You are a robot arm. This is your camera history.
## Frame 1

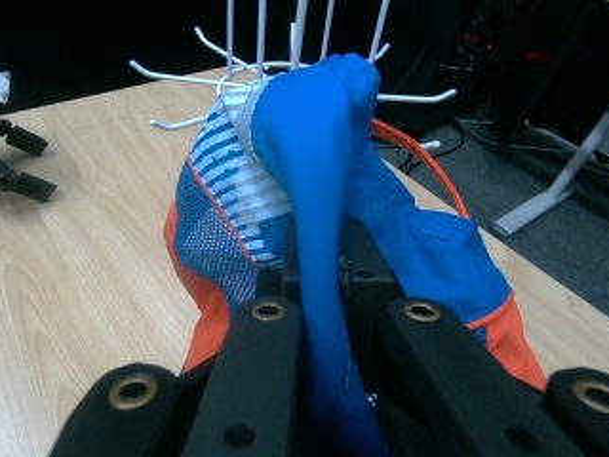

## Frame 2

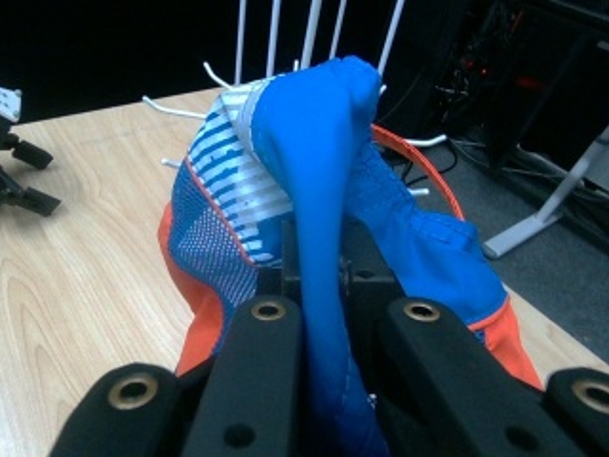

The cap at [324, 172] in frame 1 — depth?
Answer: About 9.2 cm.
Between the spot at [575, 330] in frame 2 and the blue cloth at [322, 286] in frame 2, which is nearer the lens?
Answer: The blue cloth at [322, 286] in frame 2 is in front.
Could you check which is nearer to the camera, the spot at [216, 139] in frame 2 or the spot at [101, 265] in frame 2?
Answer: The spot at [216, 139] in frame 2 is in front.
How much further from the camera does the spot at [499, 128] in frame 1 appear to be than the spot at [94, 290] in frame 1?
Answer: Close to 148.0 cm.
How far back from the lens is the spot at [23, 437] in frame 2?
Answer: About 30.2 cm.
